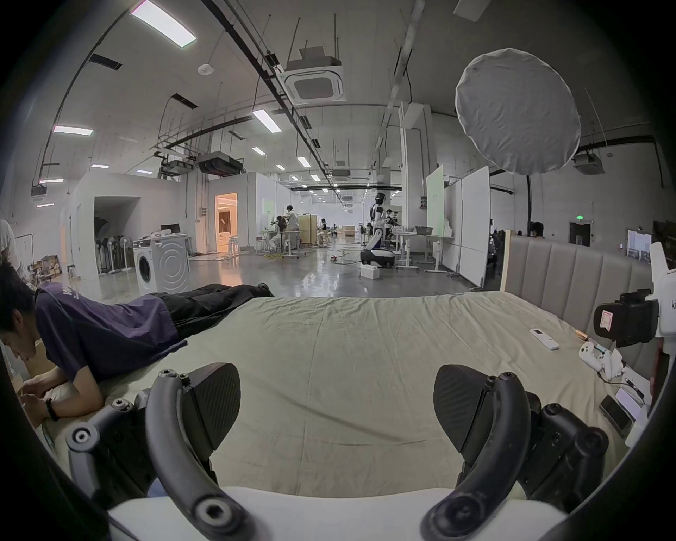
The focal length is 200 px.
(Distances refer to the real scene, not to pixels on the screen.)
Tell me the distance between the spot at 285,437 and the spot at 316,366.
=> 8.8 in
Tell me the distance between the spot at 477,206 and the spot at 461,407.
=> 129.3 in
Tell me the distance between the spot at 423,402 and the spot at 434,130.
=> 303.6 in
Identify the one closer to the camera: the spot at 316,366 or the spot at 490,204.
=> the spot at 316,366
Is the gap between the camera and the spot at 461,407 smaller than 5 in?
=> yes
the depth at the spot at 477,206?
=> 95.8 in
